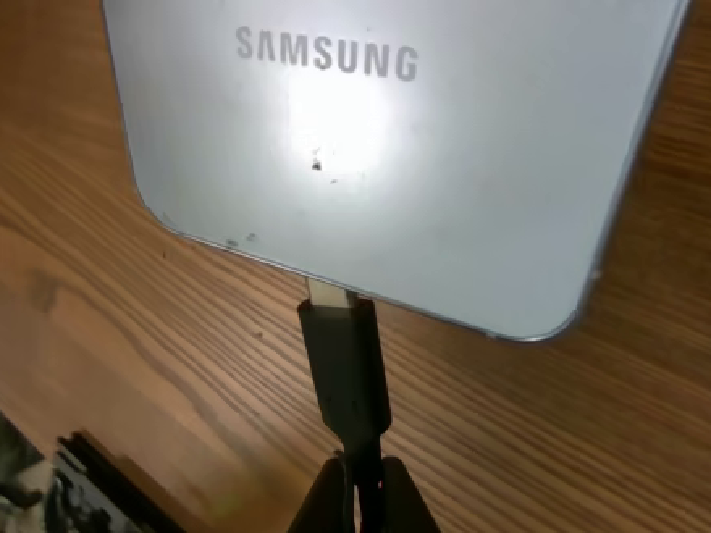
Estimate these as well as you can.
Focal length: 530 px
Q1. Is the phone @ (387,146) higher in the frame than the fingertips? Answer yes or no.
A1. yes

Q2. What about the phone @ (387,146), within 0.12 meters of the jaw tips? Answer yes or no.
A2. yes

